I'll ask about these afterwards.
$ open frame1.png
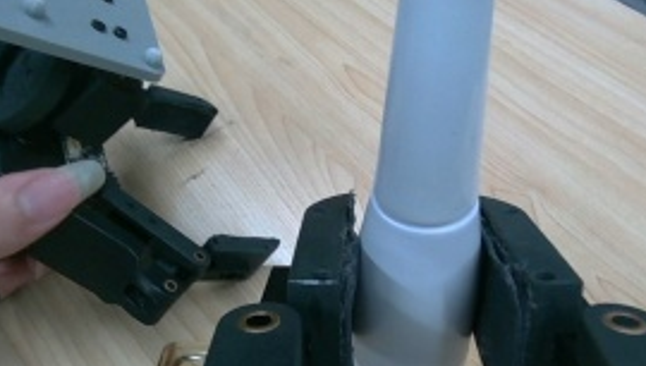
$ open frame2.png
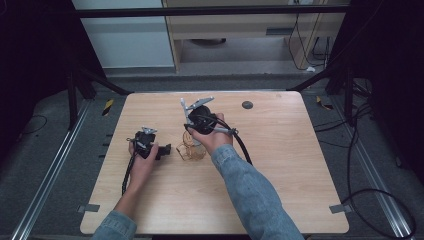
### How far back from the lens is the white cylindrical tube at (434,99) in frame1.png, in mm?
75

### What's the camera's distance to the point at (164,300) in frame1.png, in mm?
199

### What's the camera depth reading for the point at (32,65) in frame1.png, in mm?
178

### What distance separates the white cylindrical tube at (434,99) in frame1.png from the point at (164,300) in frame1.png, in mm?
156

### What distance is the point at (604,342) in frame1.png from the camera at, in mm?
62

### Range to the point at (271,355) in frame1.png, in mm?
64

